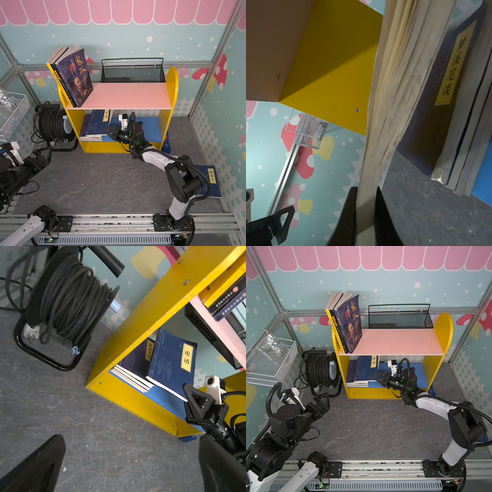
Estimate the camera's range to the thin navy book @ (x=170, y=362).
roughly 14.5 inches

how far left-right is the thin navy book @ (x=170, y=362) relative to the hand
4.4 inches to the right

